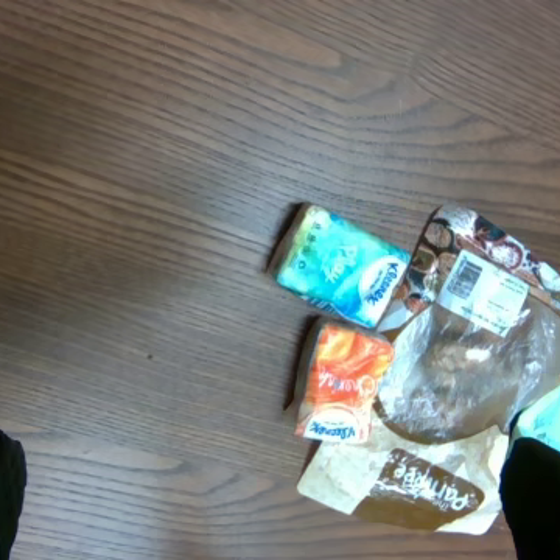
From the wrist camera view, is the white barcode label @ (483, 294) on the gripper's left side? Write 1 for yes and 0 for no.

0

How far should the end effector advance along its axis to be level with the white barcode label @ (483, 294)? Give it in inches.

8.6

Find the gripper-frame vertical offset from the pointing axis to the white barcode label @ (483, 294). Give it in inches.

down: 3.1

